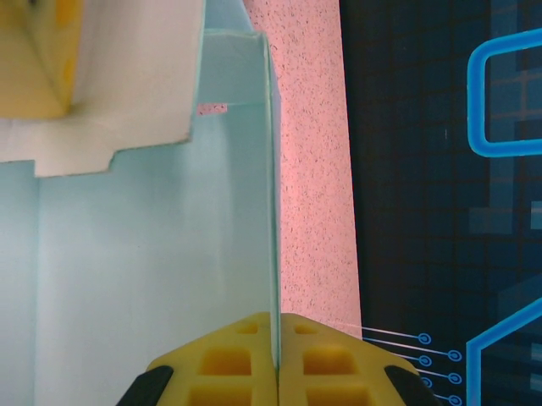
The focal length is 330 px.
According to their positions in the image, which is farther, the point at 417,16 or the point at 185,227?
the point at 417,16

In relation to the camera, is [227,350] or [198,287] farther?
[198,287]

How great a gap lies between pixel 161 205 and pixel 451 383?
525 mm

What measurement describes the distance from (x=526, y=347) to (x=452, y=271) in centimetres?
12.7

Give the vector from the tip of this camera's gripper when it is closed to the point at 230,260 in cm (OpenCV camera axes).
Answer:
(-1.9, -1.2, 4.7)

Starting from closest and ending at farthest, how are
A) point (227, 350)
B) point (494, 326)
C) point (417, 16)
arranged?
point (227, 350) → point (417, 16) → point (494, 326)

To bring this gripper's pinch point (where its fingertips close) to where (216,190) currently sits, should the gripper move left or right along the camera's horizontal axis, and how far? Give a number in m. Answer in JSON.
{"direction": "left", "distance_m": 0.025}

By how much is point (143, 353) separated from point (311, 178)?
24.1cm

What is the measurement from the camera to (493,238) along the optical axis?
41.8cm

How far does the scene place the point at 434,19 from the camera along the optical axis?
39.9 cm

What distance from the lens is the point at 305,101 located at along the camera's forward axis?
339mm

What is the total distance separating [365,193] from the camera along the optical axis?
0.490 m

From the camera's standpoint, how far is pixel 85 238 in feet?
0.519

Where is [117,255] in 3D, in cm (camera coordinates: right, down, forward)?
(-7.4, 2.3, 15.9)

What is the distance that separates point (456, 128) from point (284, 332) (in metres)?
0.426

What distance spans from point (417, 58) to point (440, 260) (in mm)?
270

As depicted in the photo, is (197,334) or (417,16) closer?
(197,334)

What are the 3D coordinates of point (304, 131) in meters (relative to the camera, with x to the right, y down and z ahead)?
(0.033, -0.076, 0.337)

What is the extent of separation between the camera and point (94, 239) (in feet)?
0.520

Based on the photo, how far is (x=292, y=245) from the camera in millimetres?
317

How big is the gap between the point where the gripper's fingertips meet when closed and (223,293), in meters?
0.053

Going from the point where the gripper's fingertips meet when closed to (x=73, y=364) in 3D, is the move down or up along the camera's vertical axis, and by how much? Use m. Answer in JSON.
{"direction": "down", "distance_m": 0.041}

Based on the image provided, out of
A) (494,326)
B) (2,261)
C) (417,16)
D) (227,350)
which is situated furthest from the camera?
(494,326)

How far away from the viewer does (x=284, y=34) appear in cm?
30.2

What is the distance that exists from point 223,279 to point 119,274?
0.056 metres

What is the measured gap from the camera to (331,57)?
39.9 centimetres

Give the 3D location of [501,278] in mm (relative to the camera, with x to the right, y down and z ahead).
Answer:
(295, 93, 422)
